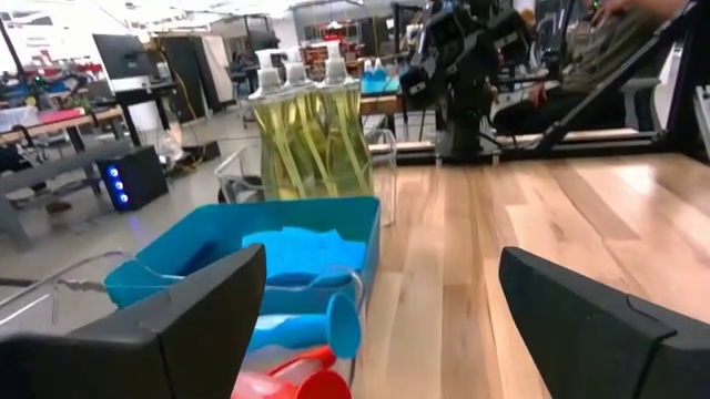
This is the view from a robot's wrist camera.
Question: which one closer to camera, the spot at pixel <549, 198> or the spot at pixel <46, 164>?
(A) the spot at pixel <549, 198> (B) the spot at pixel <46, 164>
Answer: (A)

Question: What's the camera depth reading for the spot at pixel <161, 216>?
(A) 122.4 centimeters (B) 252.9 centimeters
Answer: (B)

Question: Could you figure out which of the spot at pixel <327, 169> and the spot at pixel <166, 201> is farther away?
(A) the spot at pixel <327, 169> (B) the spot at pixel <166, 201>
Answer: (B)

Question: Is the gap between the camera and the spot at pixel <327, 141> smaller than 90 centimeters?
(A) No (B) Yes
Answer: (B)

